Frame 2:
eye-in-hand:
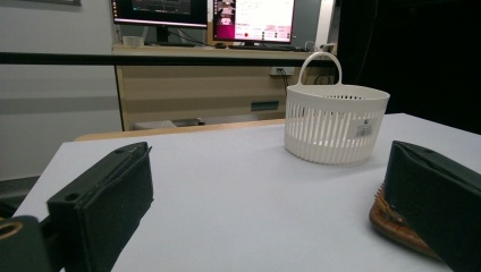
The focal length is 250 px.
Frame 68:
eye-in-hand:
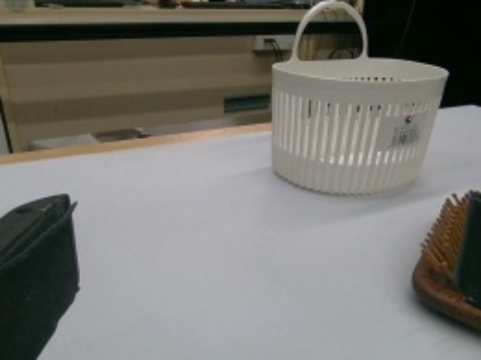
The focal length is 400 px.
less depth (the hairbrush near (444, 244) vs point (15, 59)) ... the hairbrush near (444, 244)
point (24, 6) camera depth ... 4 feet
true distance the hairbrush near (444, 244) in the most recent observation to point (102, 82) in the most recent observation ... 4 feet
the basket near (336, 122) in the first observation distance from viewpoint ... 1 foot
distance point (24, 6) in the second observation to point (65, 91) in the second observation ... 1 foot
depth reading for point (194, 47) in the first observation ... 5 feet
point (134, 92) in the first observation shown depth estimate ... 4 feet
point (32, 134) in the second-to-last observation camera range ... 4 feet
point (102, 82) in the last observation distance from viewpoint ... 5 feet
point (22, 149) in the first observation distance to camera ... 4 feet
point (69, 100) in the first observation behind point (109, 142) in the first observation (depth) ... 3 feet
